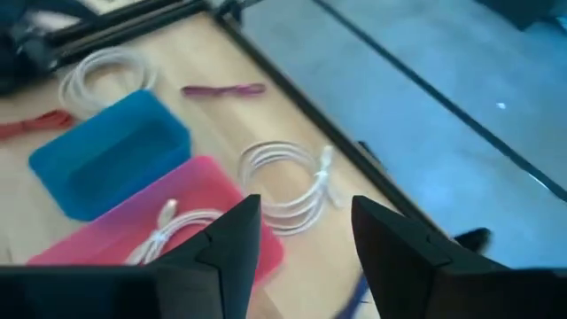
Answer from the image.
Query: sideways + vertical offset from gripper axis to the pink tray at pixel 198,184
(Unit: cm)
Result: 14.1 cm left, 14.0 cm down
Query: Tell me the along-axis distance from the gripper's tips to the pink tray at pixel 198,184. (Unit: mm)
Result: roughly 306 mm
